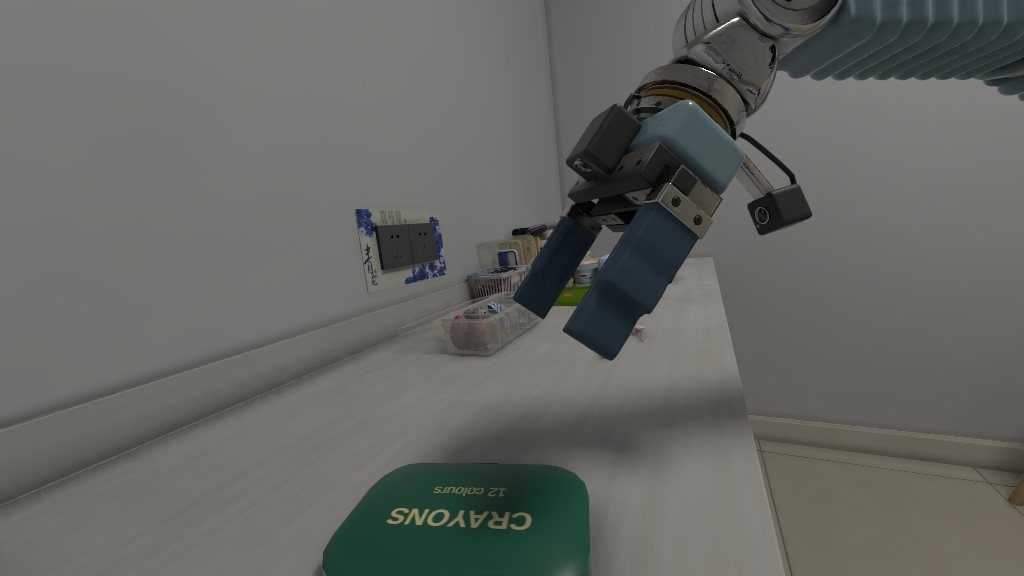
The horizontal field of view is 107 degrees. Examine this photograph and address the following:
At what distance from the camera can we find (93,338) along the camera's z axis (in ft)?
1.292

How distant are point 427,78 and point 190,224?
0.623 meters

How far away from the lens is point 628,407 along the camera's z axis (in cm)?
38.7

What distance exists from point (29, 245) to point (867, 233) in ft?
6.229

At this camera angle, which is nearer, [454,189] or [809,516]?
[454,189]

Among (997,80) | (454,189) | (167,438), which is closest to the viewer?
(997,80)

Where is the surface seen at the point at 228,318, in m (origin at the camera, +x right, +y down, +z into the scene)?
(-0.377, 0.041, 0.506)

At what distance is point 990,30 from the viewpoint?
230 mm

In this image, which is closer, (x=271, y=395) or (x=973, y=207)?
(x=271, y=395)

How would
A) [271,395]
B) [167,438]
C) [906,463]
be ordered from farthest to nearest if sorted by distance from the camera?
[906,463], [271,395], [167,438]

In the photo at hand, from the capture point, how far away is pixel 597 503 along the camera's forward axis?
0.855 feet

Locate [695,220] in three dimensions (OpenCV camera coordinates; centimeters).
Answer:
(8.7, -3.2, 18.0)

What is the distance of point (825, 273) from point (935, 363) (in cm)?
43.3

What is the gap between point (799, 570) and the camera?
978 millimetres

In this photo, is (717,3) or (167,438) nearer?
(717,3)

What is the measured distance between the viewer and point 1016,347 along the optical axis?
1177 mm

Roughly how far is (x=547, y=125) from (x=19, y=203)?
4.933 ft

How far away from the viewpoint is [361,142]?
0.713 metres

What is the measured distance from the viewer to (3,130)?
13.63 inches

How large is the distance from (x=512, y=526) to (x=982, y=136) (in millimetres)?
1768

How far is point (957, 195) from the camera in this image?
3.846ft

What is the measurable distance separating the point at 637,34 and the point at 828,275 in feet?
3.736

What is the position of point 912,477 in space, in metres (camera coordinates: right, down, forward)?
(1.315, 0.622, 1.248)
